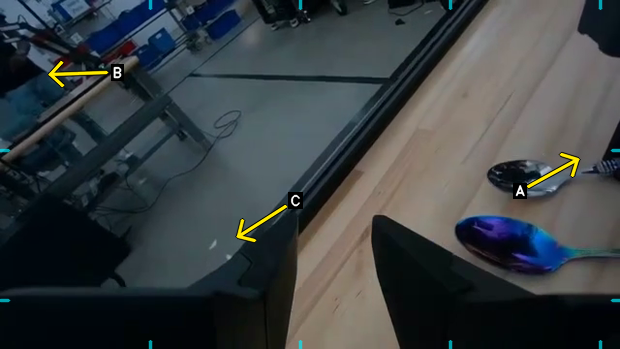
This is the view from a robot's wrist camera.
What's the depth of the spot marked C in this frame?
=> It's about 171.8cm away.
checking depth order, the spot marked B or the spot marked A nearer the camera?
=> It's the spot marked A.
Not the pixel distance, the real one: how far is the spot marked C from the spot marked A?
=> I get 162.9cm.
